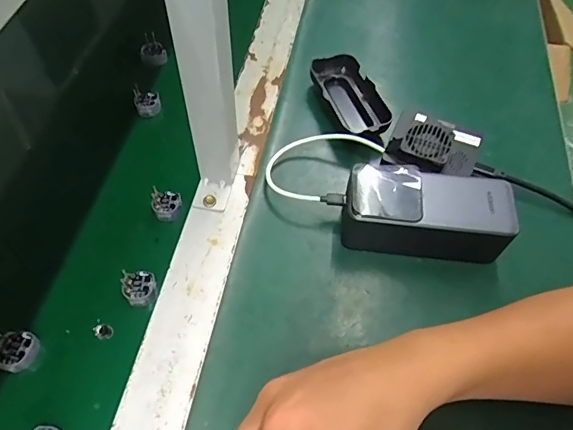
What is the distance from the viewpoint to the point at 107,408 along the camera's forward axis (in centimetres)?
32.8

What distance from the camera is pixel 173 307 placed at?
35.8 cm

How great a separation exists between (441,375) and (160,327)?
8.14 inches

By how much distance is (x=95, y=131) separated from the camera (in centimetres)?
87.7

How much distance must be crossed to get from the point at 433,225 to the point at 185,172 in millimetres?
250

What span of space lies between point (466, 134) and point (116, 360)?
351mm

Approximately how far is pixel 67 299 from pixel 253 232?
163 mm

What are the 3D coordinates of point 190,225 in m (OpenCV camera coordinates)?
(-0.084, 0.009, 0.396)

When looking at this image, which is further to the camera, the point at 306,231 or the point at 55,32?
the point at 55,32

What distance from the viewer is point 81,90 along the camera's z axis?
0.84m

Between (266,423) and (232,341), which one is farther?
(232,341)

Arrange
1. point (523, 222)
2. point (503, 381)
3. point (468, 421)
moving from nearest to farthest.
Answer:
point (503, 381), point (468, 421), point (523, 222)

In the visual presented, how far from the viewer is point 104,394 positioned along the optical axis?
1.091ft

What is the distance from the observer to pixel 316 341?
1.164 feet

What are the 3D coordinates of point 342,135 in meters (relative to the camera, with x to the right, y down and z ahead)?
(0.052, -0.074, 0.428)

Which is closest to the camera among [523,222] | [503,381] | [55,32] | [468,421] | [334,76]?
[503,381]

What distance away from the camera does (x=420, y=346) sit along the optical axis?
26.8 centimetres

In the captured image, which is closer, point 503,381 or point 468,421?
point 503,381

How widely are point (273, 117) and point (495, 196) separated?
0.22m

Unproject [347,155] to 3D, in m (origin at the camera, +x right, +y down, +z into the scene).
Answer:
(0.060, -0.058, 0.447)

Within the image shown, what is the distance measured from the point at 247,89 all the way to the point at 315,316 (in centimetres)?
25.3

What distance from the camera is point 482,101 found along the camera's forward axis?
0.91 metres

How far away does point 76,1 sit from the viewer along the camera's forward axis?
79.1cm
